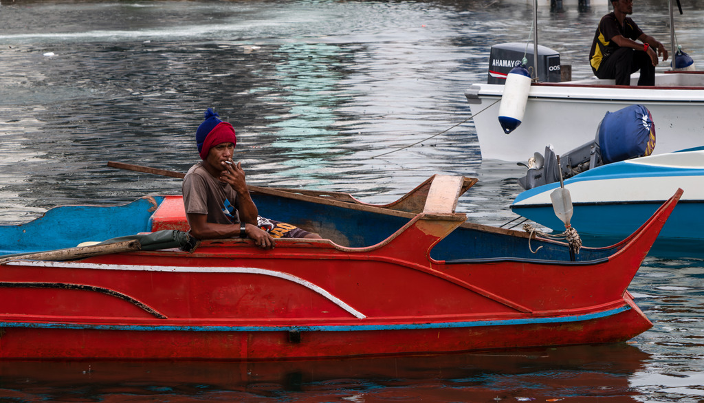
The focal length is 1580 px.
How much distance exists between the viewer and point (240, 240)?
9.92 m

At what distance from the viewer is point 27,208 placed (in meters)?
17.7

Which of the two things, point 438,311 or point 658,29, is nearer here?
point 438,311

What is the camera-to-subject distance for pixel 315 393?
9781mm

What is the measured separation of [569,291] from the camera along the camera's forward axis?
10.3 meters

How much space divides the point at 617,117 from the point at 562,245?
422 centimetres

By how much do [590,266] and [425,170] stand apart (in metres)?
11.0

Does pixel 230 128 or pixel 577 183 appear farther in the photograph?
pixel 577 183

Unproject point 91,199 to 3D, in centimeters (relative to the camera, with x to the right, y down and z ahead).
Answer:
(-305, -3, 1850)

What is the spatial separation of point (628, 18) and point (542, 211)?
516 cm

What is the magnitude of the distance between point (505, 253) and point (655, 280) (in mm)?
2132

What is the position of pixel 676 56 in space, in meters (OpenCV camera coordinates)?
(4.61, -2.07, 22.53)

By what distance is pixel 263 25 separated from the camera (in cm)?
6831

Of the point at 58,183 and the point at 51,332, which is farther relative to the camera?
the point at 58,183

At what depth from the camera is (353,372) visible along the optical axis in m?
10.3

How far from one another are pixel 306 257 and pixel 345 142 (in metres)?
14.7

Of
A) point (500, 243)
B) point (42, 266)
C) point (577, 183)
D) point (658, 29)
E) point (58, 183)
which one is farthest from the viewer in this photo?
point (658, 29)

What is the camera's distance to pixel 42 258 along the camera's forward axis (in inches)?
388

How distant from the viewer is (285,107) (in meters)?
30.8

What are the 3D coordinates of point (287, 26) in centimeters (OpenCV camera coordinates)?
(-273, -736, 6656)

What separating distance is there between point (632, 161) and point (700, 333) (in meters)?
3.74

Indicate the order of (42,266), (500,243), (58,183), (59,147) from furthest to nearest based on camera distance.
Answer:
(59,147) > (58,183) > (500,243) > (42,266)

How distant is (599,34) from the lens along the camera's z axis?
19.9 meters
